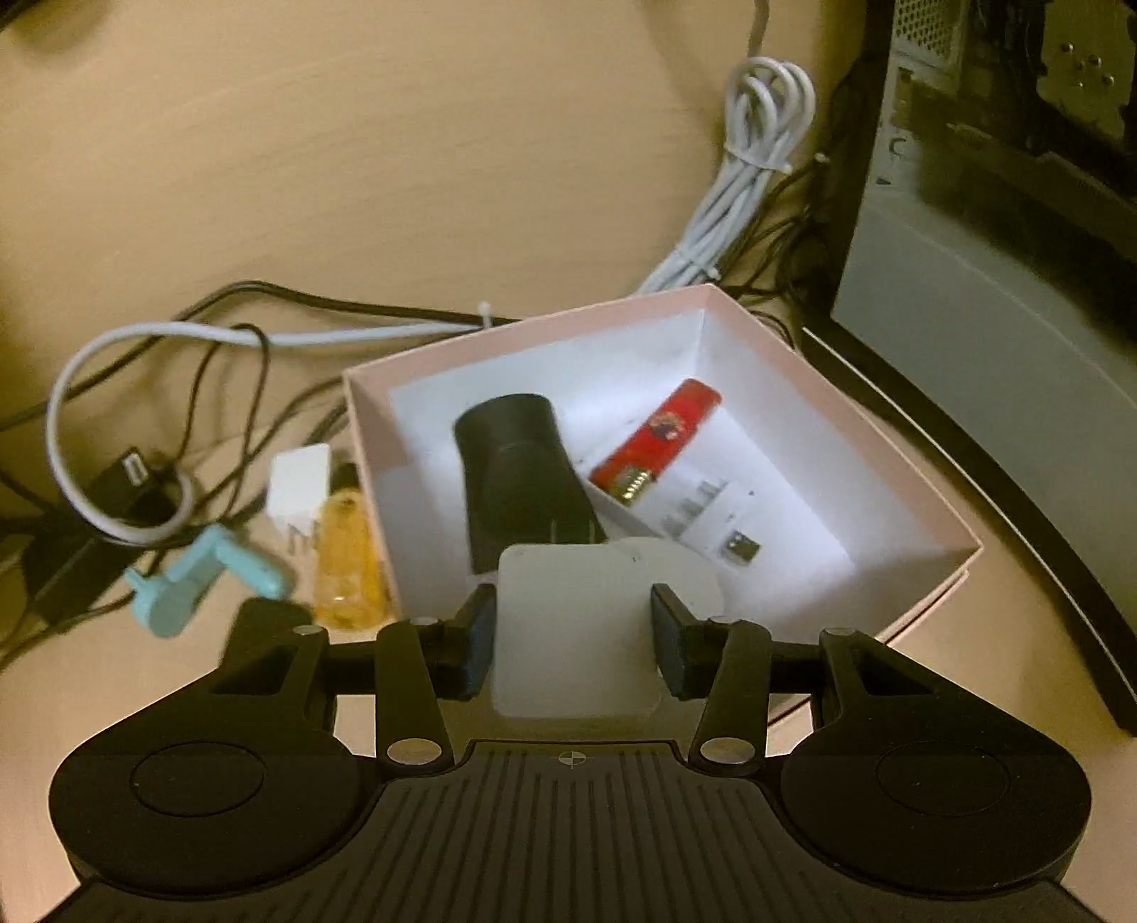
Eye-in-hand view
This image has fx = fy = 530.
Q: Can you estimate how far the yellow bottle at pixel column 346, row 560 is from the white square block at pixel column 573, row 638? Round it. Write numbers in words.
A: twelve centimetres
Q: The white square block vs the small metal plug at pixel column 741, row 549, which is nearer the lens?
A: the white square block
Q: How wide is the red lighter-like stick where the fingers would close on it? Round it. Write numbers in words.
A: two centimetres
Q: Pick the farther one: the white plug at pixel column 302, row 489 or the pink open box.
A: the white plug
